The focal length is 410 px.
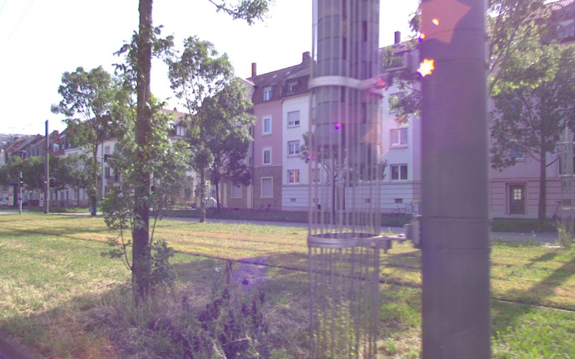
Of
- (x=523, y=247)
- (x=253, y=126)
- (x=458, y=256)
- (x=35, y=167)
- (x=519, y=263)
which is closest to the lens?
(x=519, y=263)

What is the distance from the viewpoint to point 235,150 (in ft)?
123

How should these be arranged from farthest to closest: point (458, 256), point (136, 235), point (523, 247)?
point (136, 235), point (523, 247), point (458, 256)

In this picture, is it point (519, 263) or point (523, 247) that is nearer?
point (519, 263)

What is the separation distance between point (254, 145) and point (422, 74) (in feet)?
151

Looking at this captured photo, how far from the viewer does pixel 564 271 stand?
23.4 ft

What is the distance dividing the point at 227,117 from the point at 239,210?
1121 inches

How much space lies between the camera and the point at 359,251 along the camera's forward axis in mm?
9784

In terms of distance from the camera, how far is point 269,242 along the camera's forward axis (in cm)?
1207

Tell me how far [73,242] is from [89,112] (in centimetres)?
1976

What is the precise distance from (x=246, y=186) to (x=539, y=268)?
41.6 meters

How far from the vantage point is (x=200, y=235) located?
46.6 feet

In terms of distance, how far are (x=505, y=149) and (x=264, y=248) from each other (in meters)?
26.9

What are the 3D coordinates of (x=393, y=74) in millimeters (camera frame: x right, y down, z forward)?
(578, -556, 2271)

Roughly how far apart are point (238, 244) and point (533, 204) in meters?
26.2

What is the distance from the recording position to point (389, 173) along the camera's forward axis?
36.9 meters

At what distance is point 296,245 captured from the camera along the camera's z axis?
427 inches

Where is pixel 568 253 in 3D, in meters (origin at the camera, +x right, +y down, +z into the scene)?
(6.47, 1.66, 9.66)

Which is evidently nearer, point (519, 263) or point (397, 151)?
point (519, 263)

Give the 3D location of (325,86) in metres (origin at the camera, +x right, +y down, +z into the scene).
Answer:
(0.22, -0.52, 2.38)

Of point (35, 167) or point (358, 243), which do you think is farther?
point (35, 167)

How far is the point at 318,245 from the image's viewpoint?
433 inches

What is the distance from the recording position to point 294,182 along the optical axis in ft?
144
